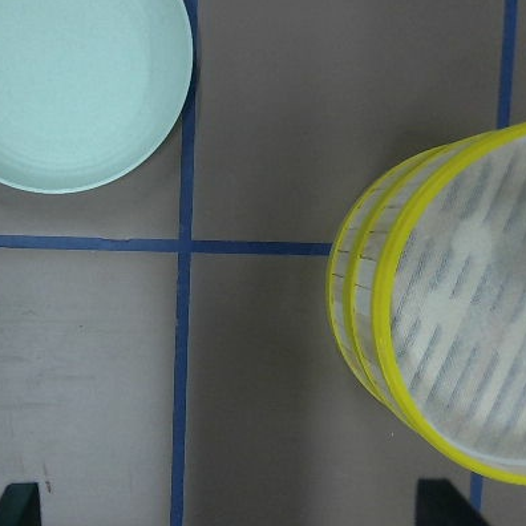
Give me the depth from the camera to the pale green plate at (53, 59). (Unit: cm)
46.3
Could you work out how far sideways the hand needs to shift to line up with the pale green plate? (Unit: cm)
10.5 to the left
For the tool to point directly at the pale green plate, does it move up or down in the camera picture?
up
